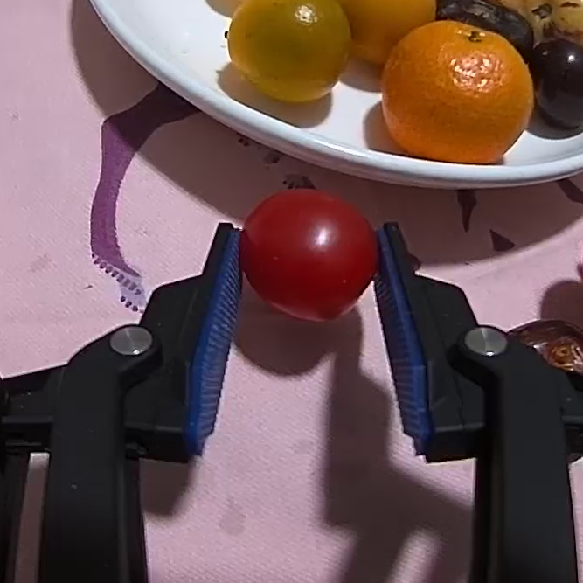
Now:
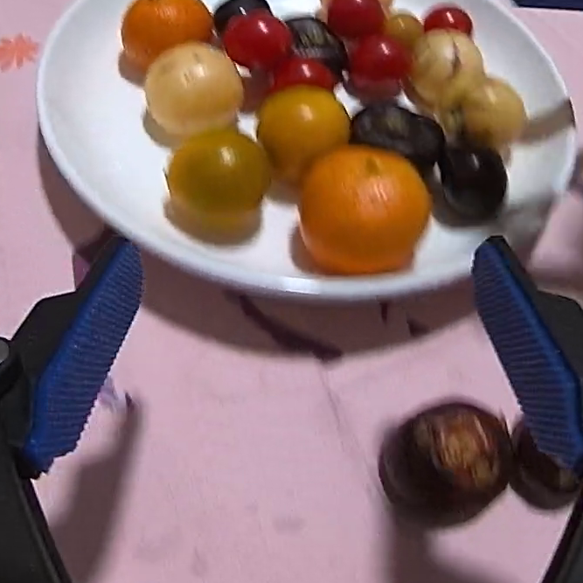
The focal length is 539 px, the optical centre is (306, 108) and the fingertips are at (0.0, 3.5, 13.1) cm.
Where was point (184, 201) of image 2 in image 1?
[248, 66]
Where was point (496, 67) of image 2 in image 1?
out of view
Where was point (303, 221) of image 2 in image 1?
[387, 97]
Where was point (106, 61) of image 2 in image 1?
out of view
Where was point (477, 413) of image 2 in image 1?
[578, 341]
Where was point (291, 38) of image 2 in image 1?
out of view
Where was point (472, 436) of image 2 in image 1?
[572, 362]
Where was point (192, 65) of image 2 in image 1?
out of view
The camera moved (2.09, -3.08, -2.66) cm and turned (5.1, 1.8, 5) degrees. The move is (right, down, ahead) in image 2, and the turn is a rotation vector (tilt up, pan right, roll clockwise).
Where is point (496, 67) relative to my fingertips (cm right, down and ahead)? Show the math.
Same point in image 1: out of view, so can't triangulate
Depth by eye ~ 29.2 cm
Right of the camera ~ 10.8 cm
Down from the camera ~ -2.3 cm
From the fingertips = (right, down, depth) - fingertips = (10.8, -2.3, 29.2) - (0.0, 3.5, 13.1) = (10.8, -5.8, 16.1) cm
If I closed now, would that point be between the fingertips? no
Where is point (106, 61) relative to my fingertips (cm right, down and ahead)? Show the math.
Same point in image 1: out of view, so can't triangulate
Depth by eye ~ 26.3 cm
Right of the camera ~ -10.3 cm
Down from the camera ~ -2.4 cm
From the fingertips = (right, down, depth) - fingertips = (-10.3, -2.4, 26.3) - (0.0, 3.5, 13.1) = (-10.3, -5.9, 13.2) cm
If I closed now, would that point be between the fingertips? no
